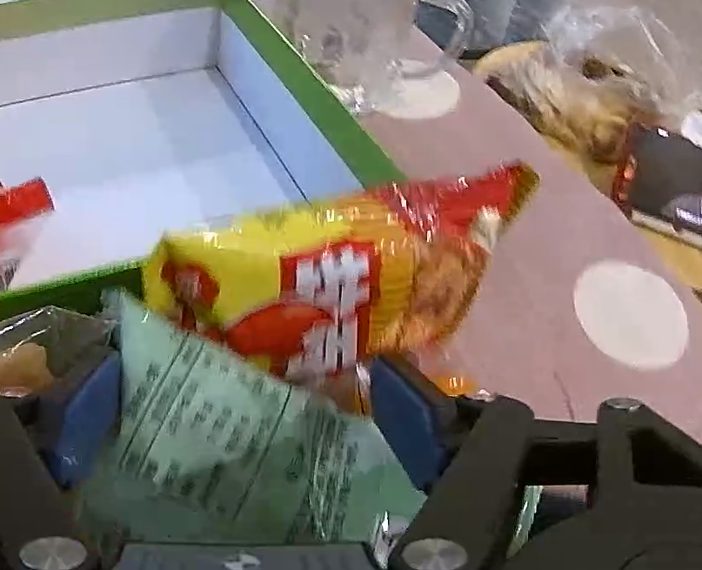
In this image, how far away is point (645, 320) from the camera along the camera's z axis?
0.314 metres

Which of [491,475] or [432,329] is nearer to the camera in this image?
[491,475]

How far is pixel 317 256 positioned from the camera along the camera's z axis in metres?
0.172

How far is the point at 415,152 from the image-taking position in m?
0.367

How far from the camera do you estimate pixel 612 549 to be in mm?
64

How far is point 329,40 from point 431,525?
0.310 metres

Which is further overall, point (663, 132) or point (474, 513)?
point (663, 132)

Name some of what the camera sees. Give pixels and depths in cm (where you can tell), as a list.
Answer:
- yellow-and-red crinkly plastic snack bag (346, 274): 17.9 cm
- green-edged white cardboard box (31, 10): 30.1 cm
- pale green packet (223, 430)

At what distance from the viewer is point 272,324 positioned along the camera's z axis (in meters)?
0.173

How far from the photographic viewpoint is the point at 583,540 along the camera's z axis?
6.5 cm

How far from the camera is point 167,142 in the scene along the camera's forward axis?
0.335 meters

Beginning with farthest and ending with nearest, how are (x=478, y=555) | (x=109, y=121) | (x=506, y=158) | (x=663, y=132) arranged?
(x=663, y=132)
(x=506, y=158)
(x=109, y=121)
(x=478, y=555)

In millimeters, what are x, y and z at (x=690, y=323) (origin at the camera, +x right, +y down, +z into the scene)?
(185, 25, 319)

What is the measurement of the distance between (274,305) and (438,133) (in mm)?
243

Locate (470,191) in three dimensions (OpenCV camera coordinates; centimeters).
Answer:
(4.0, -3.0, 21.2)

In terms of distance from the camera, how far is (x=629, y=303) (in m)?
0.320

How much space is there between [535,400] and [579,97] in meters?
0.374

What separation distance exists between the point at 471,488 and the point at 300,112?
0.251m
